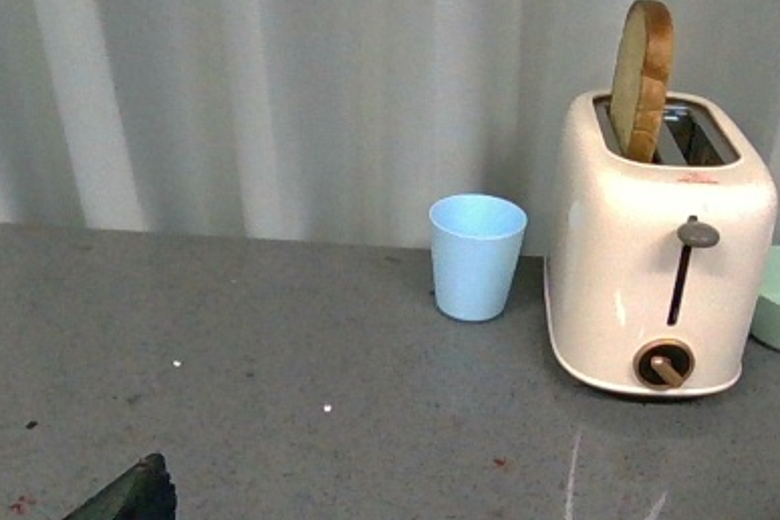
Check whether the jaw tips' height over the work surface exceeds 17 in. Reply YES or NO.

NO

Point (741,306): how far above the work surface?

Its height is 3.3 in.

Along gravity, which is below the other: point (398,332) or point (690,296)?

It's point (398,332).

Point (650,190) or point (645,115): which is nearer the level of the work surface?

Point (650,190) is lower.

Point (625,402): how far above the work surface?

It's 0.0 in up.

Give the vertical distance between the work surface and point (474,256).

It's 2.4 in up.

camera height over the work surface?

The camera is at 13.5 in.

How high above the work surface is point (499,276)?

Its height is 1.6 in.

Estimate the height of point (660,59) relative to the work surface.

Its height is 8.8 in.

